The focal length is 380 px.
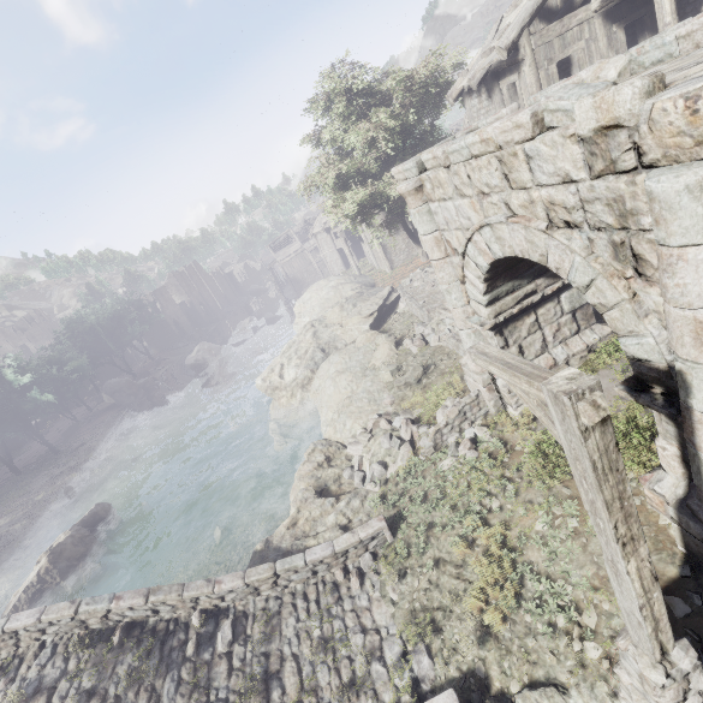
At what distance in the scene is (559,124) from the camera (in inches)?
176

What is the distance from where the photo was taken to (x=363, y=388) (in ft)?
52.2

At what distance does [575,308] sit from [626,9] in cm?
1170

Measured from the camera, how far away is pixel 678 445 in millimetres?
5380

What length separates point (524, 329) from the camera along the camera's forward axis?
29.7ft

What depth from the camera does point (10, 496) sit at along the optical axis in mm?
28112

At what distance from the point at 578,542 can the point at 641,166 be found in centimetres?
583

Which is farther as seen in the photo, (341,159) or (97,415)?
(97,415)

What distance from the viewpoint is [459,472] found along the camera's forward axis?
9449 mm

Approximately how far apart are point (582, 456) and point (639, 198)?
2695 millimetres

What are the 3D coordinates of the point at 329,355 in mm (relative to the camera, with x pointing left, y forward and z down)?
(1281, 22204, 162)

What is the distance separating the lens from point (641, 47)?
517cm

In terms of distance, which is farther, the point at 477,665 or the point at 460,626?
the point at 460,626

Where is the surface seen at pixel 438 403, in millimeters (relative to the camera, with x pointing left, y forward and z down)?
(-2699, 12242, 1596)

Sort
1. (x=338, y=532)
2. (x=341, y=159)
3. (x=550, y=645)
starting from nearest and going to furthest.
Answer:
(x=550, y=645) < (x=338, y=532) < (x=341, y=159)

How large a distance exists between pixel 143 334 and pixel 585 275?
6811cm

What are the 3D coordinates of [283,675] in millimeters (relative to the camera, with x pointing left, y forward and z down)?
(1352, 7675, 6320)

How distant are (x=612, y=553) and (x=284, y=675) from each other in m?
7.05

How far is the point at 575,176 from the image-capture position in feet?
14.7

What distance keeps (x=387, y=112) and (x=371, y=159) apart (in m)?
3.22

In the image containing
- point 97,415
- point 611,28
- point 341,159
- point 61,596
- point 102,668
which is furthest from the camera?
point 97,415

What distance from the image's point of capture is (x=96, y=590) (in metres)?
16.9

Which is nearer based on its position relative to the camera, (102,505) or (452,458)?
(452,458)
